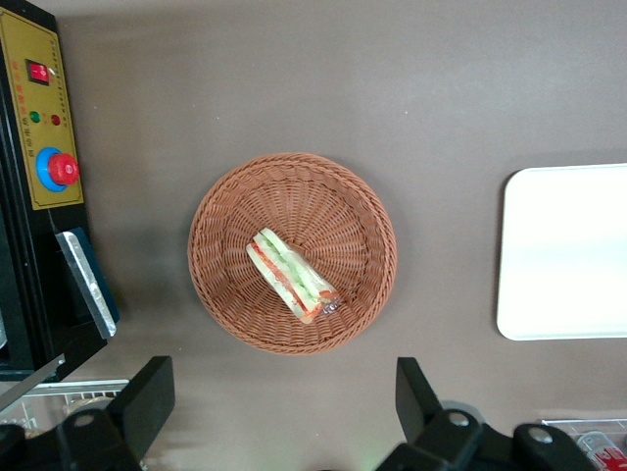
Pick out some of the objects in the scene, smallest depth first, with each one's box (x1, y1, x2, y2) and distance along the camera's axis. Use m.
wrapped sandwich: [246, 228, 340, 324]; 0.479 m
black machine: [0, 0, 111, 381]; 0.486 m
brown wicker basket: [188, 153, 397, 354]; 0.550 m
white tray: [497, 164, 627, 340]; 0.565 m
white wire basket: [0, 380, 128, 436]; 0.673 m

